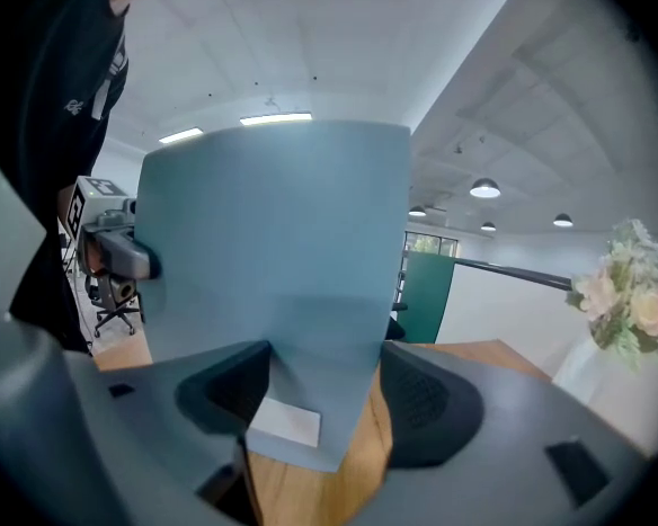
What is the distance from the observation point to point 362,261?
74mm

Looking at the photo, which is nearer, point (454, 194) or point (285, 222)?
point (285, 222)

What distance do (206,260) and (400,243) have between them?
0.325 feet

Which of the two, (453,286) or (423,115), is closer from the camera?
(453,286)

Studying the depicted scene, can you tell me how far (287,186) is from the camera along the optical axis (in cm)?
7.1

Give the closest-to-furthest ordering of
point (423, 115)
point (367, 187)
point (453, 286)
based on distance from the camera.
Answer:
point (367, 187) → point (453, 286) → point (423, 115)

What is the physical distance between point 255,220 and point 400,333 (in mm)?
1244

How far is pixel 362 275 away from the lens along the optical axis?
75mm

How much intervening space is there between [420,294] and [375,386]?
886mm

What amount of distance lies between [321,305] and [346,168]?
6.4 cm

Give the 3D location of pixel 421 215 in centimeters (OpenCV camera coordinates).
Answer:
(297.4, -149.6, 494.2)

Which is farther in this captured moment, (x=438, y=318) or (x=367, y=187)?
(x=438, y=318)

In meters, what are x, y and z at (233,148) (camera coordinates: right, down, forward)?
(-0.049, -0.059, 0.070)

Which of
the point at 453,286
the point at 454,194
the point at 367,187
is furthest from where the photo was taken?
the point at 454,194

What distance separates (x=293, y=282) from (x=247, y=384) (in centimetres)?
5.3

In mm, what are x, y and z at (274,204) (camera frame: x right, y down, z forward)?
(-25, -27, 73)

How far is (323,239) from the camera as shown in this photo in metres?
0.07

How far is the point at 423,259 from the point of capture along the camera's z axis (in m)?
1.05

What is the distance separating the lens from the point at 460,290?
0.66 m

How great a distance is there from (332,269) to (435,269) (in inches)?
39.69

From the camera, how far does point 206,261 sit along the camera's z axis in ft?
0.26

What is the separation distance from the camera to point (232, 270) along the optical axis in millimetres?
80

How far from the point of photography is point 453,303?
690 millimetres
